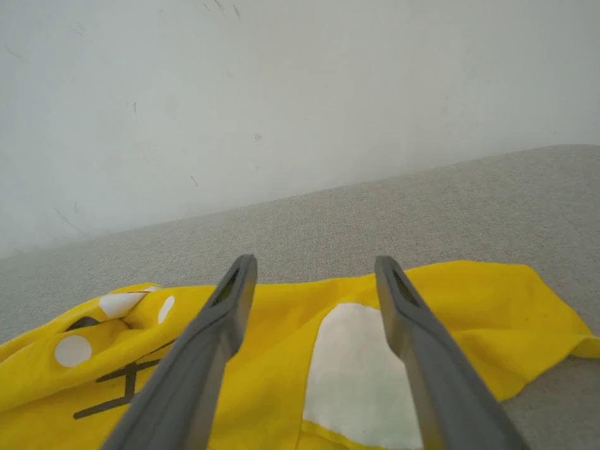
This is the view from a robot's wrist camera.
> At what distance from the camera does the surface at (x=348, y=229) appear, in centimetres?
28.7 cm.
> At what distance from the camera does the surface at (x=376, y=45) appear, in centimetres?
37.7 cm.
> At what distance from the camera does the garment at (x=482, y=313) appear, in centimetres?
16.7 cm.
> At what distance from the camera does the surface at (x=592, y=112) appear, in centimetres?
40.6 cm.
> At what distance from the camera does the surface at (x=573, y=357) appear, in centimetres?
15.3 cm.
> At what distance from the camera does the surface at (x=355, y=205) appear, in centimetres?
32.2 cm.
